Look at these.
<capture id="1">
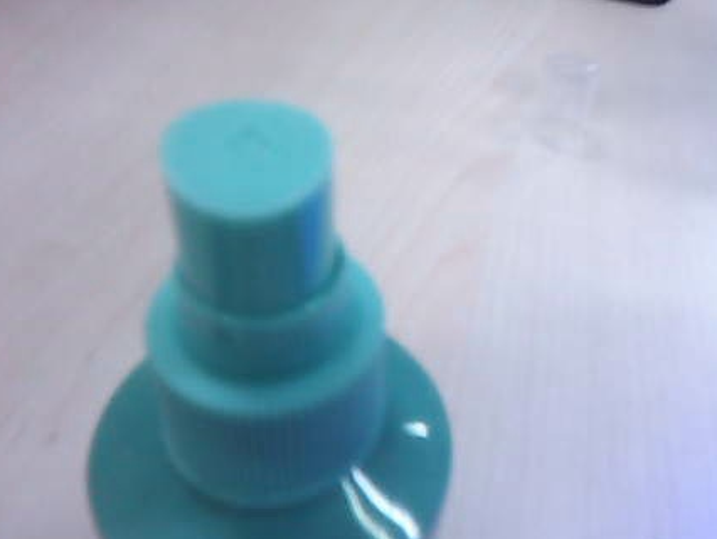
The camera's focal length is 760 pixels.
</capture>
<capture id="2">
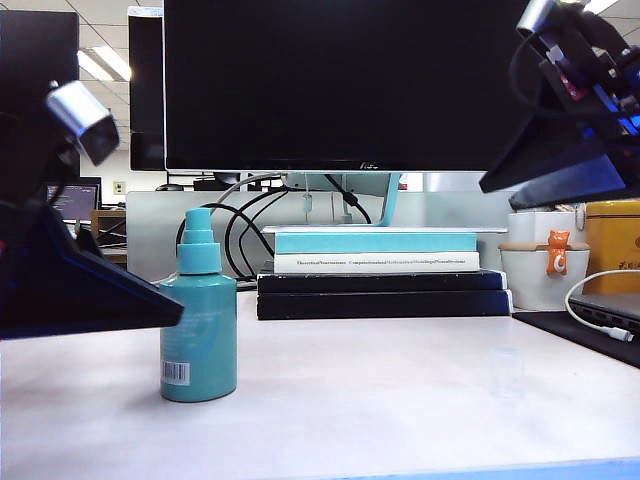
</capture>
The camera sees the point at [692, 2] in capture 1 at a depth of 34 cm.
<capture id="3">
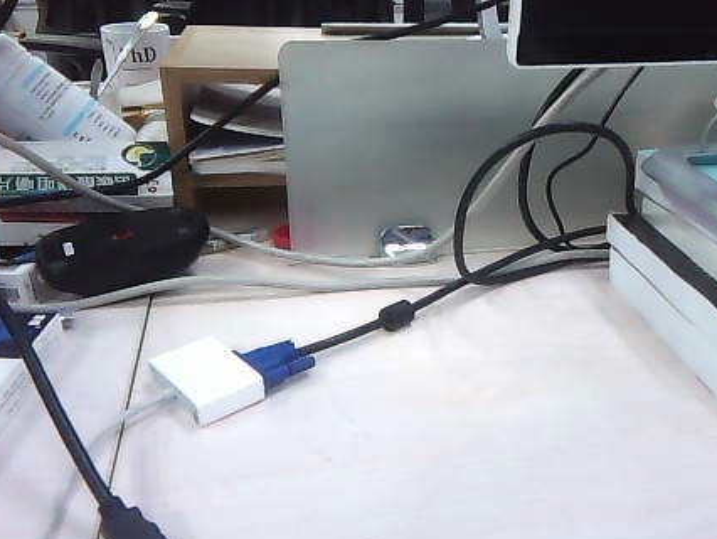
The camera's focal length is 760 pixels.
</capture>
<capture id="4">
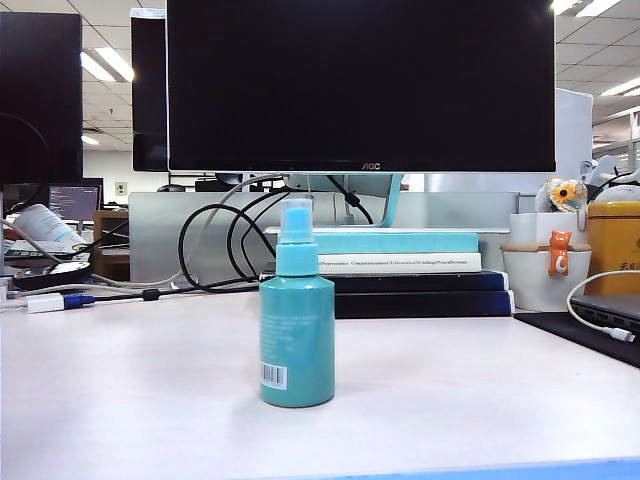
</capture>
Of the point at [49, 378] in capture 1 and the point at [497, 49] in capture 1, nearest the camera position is the point at [49, 378] in capture 1.
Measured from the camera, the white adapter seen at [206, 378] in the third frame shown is 43 cm away.
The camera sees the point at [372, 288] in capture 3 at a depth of 54 cm.
